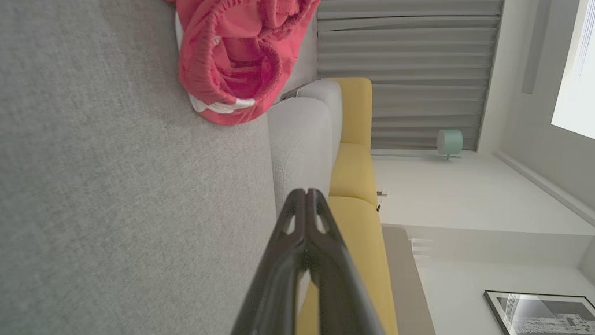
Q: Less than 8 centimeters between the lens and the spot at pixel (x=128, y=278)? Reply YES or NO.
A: NO
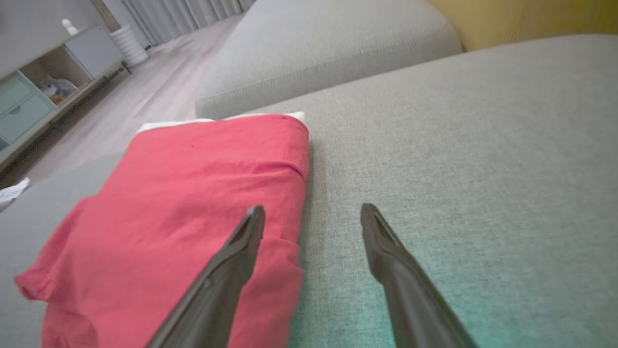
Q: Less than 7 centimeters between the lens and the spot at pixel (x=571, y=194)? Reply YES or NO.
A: NO
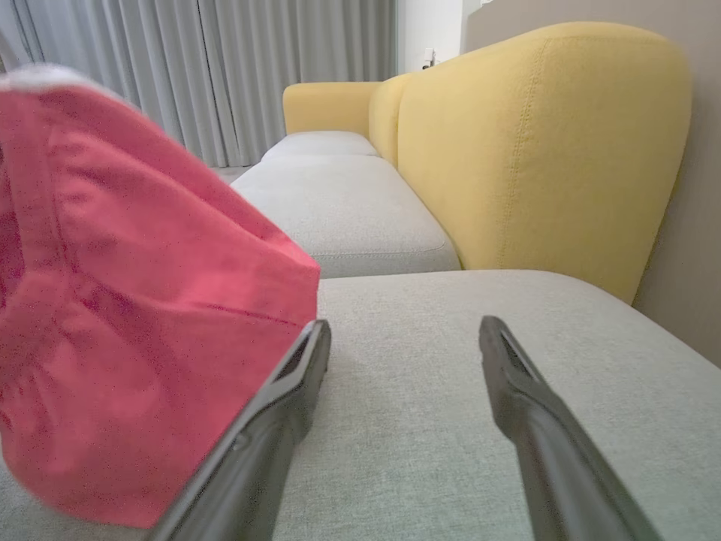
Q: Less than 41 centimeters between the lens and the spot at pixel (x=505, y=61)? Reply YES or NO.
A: NO
